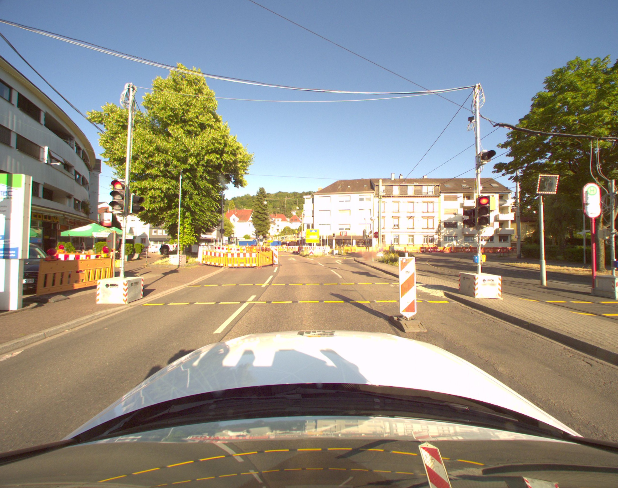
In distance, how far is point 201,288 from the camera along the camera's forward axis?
8301mm

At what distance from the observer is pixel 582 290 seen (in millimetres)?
8305

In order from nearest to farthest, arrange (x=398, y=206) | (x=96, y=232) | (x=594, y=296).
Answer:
(x=594, y=296)
(x=96, y=232)
(x=398, y=206)

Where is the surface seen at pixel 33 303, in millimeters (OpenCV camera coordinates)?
(-6776, 1443, 5590)

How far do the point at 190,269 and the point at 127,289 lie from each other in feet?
26.8

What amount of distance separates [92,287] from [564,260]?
33.6 metres

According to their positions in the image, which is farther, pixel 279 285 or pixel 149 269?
pixel 149 269

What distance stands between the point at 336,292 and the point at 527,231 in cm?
6744

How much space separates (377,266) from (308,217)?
3716 cm

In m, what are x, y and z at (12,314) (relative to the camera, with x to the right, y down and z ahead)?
(-6.40, 1.51, 4.91)

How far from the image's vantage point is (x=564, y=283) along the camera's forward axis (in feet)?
32.3

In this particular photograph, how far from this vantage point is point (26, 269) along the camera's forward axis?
5.28m

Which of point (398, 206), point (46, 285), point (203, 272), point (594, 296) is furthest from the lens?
point (398, 206)

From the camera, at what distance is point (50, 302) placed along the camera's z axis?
6079mm

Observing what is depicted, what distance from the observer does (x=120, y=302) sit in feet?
20.0

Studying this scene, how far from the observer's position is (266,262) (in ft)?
52.9

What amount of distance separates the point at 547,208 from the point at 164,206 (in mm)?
35243

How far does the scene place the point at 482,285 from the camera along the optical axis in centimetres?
633

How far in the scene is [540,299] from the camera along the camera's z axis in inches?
272

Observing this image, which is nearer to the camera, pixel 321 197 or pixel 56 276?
pixel 56 276

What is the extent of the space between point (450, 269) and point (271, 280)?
39.9 feet

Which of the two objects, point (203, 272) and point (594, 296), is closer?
point (594, 296)

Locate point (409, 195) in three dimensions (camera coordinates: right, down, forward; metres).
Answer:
(19.53, -9.40, 46.76)
